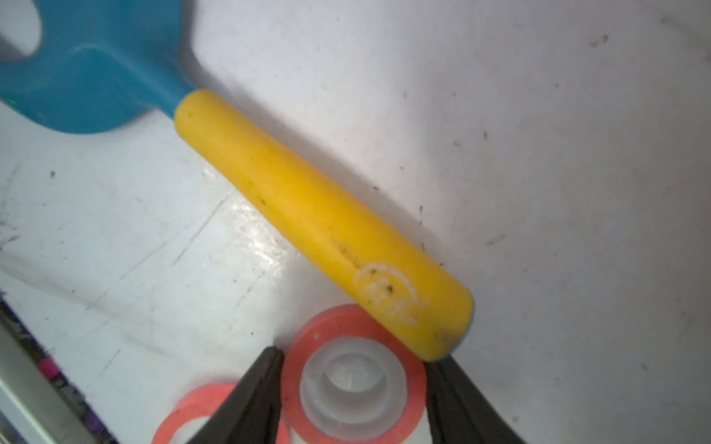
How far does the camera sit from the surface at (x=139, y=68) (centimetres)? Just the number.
7.0

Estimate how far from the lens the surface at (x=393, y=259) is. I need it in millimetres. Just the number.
67

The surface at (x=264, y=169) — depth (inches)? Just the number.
2.7

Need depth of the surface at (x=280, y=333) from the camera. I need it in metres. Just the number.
0.096

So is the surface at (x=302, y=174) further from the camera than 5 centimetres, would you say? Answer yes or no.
yes

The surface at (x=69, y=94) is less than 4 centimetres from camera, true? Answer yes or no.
no

